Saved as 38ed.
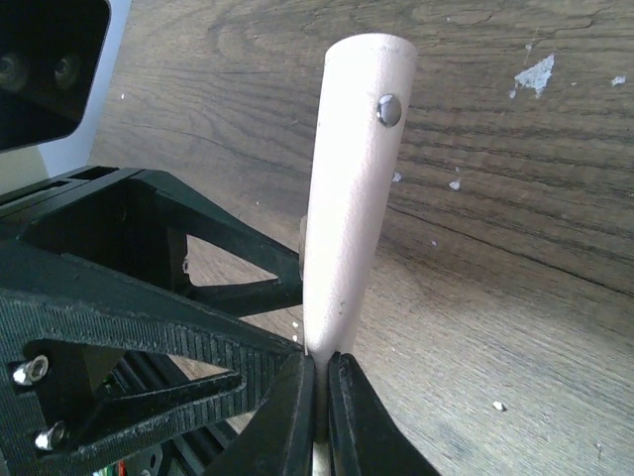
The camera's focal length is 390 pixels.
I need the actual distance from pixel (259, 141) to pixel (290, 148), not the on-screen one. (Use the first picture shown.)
33 millimeters
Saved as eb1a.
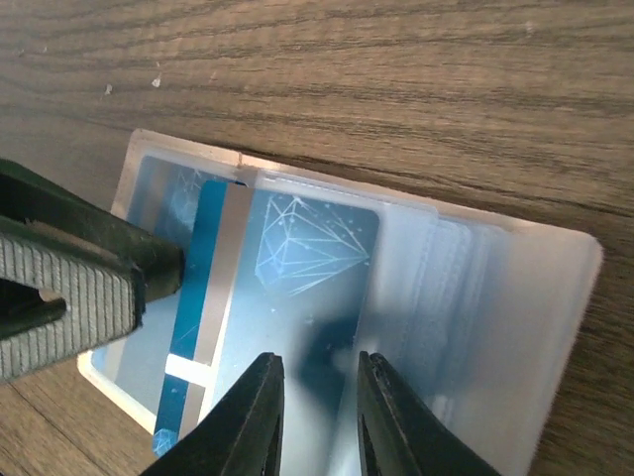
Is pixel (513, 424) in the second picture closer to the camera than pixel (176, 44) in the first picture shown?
yep
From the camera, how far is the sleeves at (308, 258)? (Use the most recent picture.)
102 millimeters
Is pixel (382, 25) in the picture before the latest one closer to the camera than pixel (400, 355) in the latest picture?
nope
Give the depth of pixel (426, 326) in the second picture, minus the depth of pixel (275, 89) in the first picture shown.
-197 millimeters
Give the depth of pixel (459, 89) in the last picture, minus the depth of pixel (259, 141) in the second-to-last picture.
-188 millimeters
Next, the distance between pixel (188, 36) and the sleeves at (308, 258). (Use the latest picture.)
110 millimeters
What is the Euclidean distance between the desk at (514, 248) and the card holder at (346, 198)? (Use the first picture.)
117 millimeters
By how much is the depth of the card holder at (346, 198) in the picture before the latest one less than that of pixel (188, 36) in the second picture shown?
66 millimeters
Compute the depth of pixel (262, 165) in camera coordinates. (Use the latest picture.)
124 millimeters
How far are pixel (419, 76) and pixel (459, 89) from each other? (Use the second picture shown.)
12 millimeters
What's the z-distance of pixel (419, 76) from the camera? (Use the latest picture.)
105 millimeters
